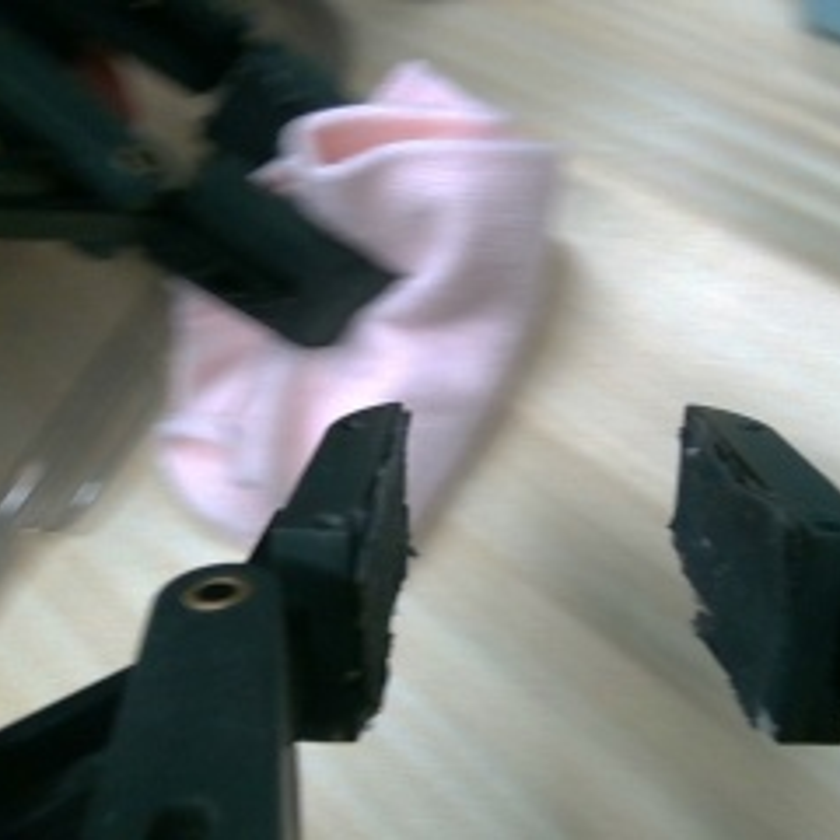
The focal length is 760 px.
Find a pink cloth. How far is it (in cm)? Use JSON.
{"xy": [411, 173], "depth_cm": 13.1}
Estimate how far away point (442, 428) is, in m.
0.15
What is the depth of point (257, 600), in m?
0.07
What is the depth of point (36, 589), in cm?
16.3
